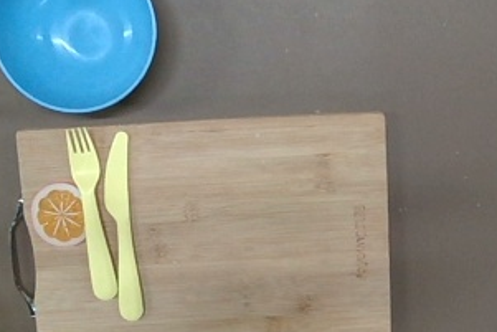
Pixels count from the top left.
[request] Estimate the distance from the camera to the orange at pixel column 56, row 213. Report lengths in cm. A rough figure will do.
[reply] Roughly 57 centimeters
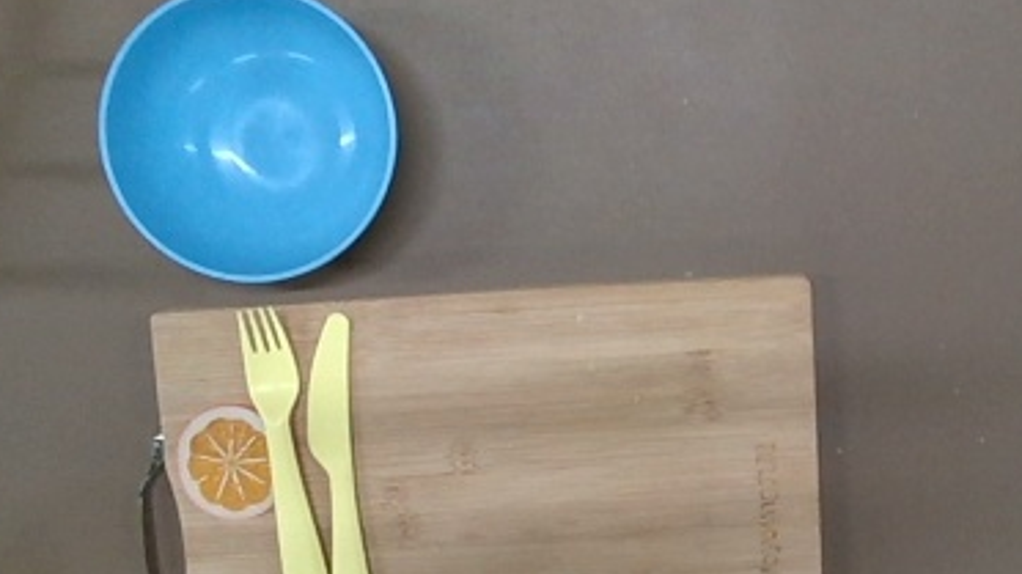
[request] Estimate the distance from the camera to the orange at pixel column 223, row 457. Report lengths in cm. A rough figure will do.
[reply] Roughly 53 centimeters
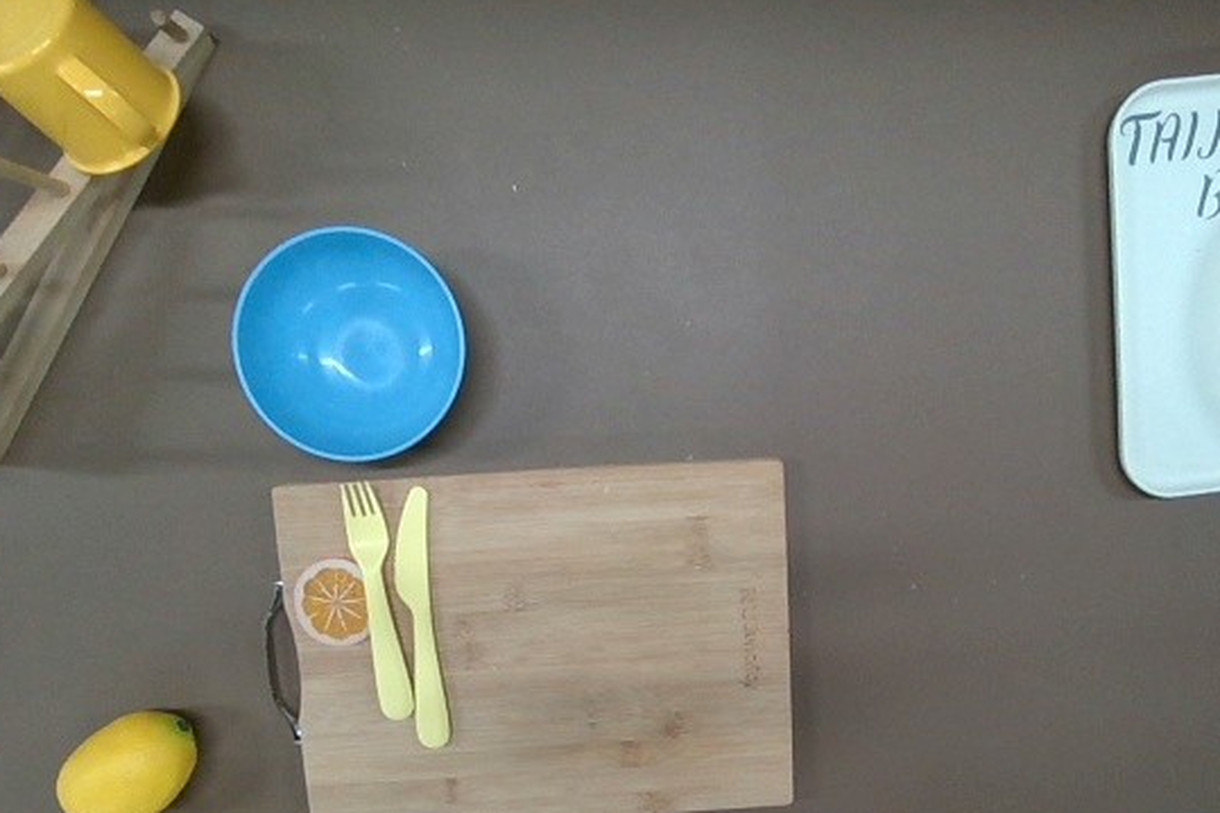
[request] Estimate the distance from the camera to the orange at pixel column 331, row 614. Report lengths in cm. A rough figure will do.
[reply] Roughly 57 centimeters
